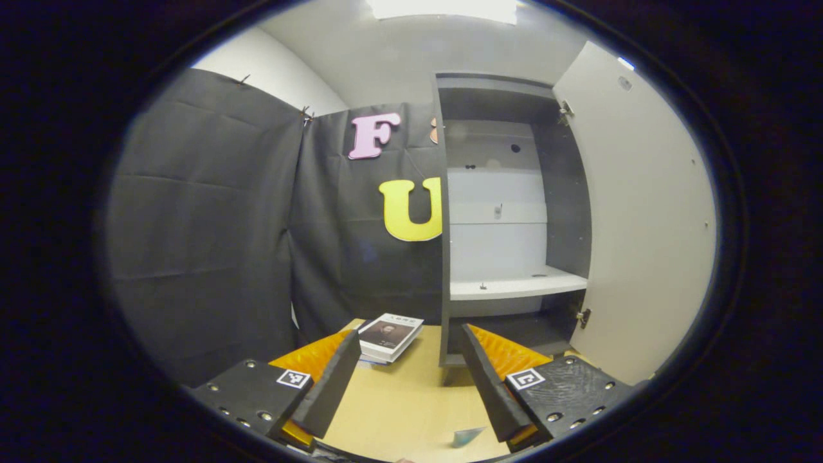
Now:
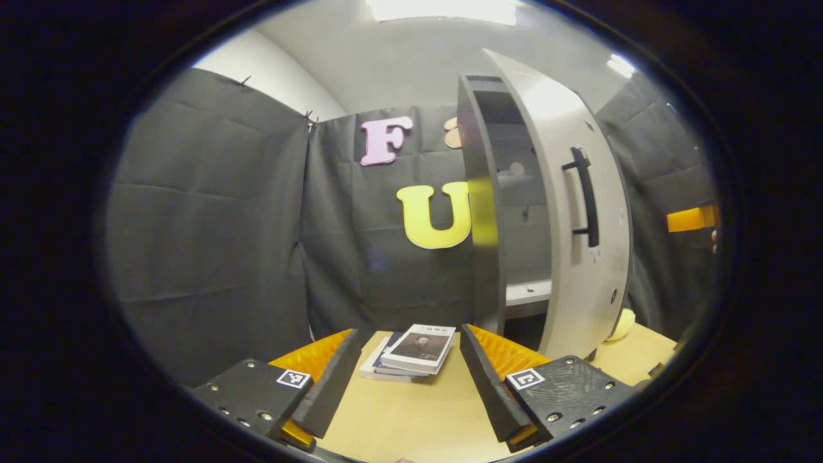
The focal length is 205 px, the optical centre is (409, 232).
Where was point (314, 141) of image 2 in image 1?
[308, 135]
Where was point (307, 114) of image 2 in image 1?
[304, 109]
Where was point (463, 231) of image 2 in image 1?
[438, 226]
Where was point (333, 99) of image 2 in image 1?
[334, 93]
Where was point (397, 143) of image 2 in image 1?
[384, 138]
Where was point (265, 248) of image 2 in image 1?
[255, 234]
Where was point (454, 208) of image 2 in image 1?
[433, 203]
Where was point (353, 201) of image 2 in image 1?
[339, 193]
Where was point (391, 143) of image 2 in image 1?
[378, 139]
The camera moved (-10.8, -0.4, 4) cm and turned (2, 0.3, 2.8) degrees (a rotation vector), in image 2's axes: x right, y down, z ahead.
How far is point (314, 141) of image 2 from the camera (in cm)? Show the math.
In image 1: (308, 135)
Lens distortion: too large to triangulate
Estimated depth ≈ 106.7 cm
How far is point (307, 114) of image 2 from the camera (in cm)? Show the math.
In image 1: (304, 109)
Lens distortion: too large to triangulate
Estimated depth ≈ 109.6 cm
